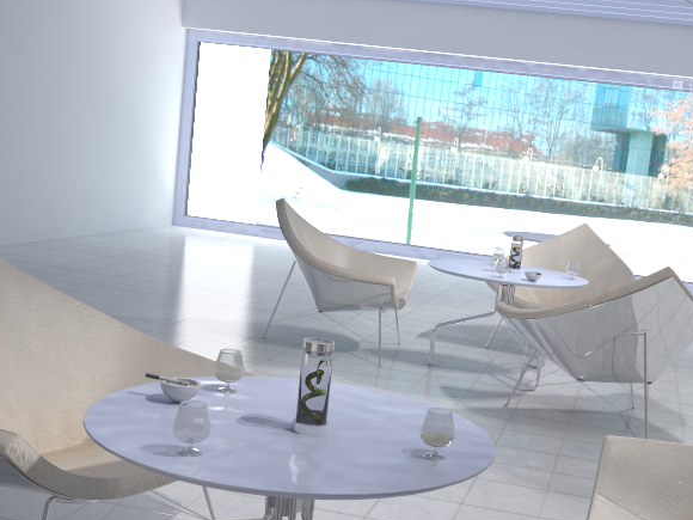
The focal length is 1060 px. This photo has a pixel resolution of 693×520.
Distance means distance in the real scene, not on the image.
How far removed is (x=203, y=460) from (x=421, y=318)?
16.7 ft

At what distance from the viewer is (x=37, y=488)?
7.42 ft

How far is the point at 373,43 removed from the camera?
34.0 ft

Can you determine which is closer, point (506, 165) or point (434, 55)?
point (434, 55)

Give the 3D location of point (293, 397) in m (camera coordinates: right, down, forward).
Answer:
(-0.12, 0.31, 2.39)

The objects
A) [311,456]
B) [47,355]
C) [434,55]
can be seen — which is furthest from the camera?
[434,55]

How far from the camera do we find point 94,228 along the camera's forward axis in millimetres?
9711

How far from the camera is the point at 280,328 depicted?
6097mm

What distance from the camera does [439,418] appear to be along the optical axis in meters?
2.00

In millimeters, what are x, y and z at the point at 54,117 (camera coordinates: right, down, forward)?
(-2353, -1144, 8864)

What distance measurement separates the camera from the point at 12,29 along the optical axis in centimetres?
819

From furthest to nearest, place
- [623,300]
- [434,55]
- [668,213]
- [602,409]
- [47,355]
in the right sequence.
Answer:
[668,213]
[434,55]
[602,409]
[623,300]
[47,355]

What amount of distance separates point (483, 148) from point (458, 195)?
0.60 meters

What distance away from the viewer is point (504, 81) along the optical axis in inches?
464

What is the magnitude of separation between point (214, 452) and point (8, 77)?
689 centimetres

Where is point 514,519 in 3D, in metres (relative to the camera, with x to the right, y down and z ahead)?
(0.53, 0.81, 3.27)

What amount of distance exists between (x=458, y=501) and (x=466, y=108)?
8950mm

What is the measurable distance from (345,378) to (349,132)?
7618 millimetres

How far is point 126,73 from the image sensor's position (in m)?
9.91

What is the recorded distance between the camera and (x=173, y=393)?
7.29ft

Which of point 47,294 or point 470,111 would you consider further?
point 470,111

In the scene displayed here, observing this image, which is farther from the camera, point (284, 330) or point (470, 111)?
point (470, 111)

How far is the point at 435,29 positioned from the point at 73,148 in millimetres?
3524
